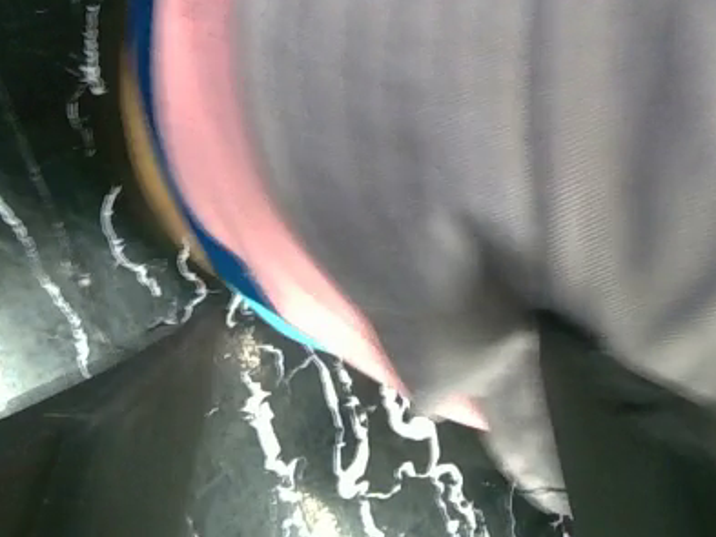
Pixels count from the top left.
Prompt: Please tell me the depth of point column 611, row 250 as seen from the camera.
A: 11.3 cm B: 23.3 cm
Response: A: 11.3 cm

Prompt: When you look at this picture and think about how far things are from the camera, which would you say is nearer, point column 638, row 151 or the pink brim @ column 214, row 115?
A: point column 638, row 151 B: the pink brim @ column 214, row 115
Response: A: point column 638, row 151

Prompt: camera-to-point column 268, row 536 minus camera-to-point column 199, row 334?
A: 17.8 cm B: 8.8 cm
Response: A: 17.8 cm

